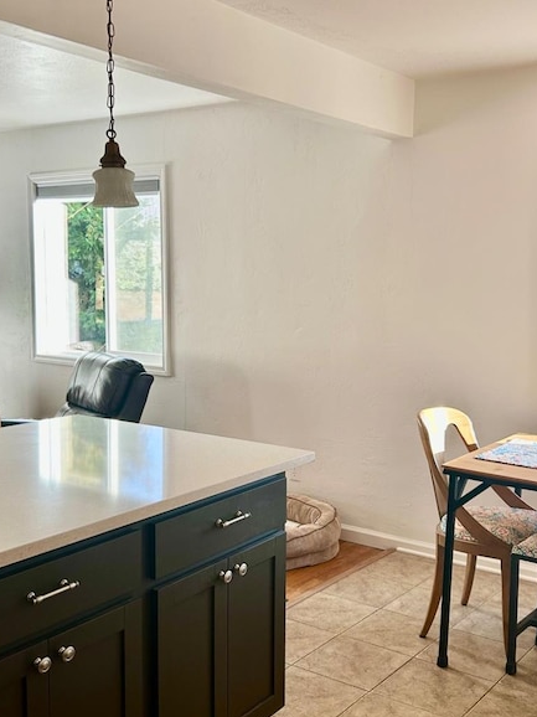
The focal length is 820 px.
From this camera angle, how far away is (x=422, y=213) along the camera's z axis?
408cm

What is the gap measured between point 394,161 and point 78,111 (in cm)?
213

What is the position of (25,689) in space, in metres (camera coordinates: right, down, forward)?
(-0.50, 0.68, 1.72)

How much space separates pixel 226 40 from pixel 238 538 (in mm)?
1758

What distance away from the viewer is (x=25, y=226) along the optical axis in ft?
19.4

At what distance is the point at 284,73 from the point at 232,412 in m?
2.20

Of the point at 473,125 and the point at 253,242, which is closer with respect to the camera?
the point at 473,125

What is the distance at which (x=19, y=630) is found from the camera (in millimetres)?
1701

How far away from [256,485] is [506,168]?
7.34 feet

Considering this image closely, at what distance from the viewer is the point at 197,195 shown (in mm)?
4888

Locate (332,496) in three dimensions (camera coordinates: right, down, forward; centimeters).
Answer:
(36, 77, 455)

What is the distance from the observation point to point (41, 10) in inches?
91.7

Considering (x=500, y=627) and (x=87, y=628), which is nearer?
(x=87, y=628)

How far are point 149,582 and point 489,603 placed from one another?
207cm

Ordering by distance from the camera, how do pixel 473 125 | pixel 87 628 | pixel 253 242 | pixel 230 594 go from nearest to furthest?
pixel 87 628 → pixel 230 594 → pixel 473 125 → pixel 253 242

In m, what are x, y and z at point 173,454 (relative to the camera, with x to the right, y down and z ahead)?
(-0.28, 0.29, 2.46)

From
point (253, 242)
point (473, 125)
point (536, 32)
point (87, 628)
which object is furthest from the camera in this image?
point (253, 242)

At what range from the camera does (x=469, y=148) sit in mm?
3907

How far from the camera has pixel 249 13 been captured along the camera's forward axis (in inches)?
118

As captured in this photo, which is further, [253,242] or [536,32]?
[253,242]

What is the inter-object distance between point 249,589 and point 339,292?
2.35m

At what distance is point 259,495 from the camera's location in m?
2.34

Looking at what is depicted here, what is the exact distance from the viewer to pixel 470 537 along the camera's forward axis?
312 cm
